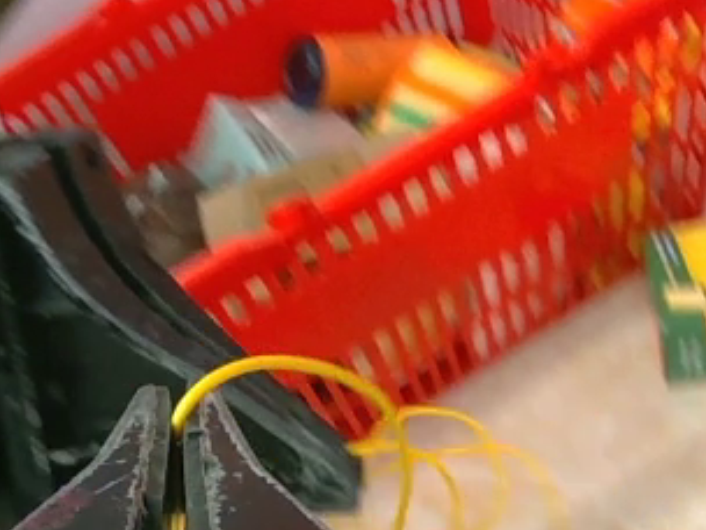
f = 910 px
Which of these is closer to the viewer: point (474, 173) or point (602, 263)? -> Of point (474, 173) and point (602, 263), nearest the camera position is point (474, 173).
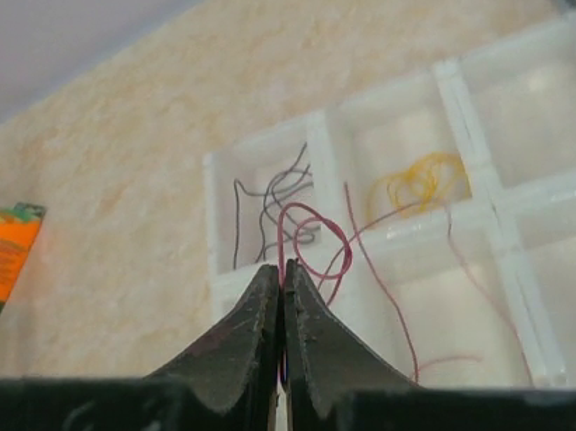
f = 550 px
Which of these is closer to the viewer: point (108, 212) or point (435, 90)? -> Of point (108, 212) and point (435, 90), nearest the camera position is point (435, 90).
